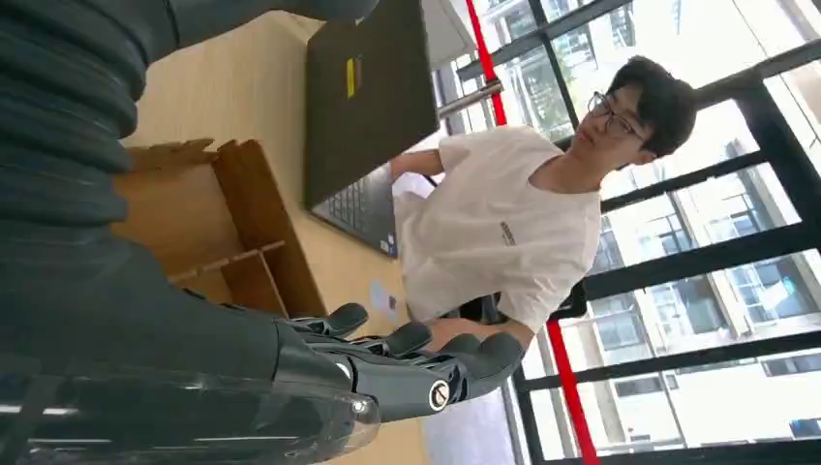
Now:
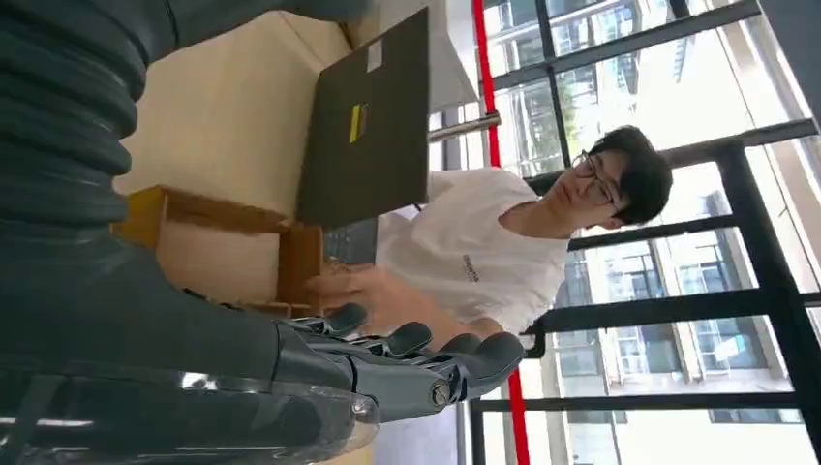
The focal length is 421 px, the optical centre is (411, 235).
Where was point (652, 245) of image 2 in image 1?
[675, 201]
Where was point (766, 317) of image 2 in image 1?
[809, 253]
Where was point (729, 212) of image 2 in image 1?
[756, 149]
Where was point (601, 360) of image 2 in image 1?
[643, 327]
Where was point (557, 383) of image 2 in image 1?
[599, 353]
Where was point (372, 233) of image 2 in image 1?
[387, 203]
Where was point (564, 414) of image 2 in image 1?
[612, 386]
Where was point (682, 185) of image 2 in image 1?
[700, 134]
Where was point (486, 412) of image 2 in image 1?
[533, 391]
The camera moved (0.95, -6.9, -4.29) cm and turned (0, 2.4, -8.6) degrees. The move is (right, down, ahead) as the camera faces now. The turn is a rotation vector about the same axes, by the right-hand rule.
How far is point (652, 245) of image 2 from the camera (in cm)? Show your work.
Same point in image 1: (675, 201)
Lens distortion: small
Corrected for the turn = (675, 201) rotated by (0, -2.4, 8.6) degrees = (653, 239)
Parallax in y = 239 - 245 = -6 px, too small to triangulate
Estimated depth: about 290.2 cm
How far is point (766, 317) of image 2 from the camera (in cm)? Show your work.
Same point in image 1: (809, 253)
Lens distortion: small
Corrected for the turn = (809, 253) rotated by (0, -2.4, 8.6) degrees = (770, 308)
Parallax in y = 308 - 317 = -9 px, too small to triangulate
Estimated depth: about 248.8 cm
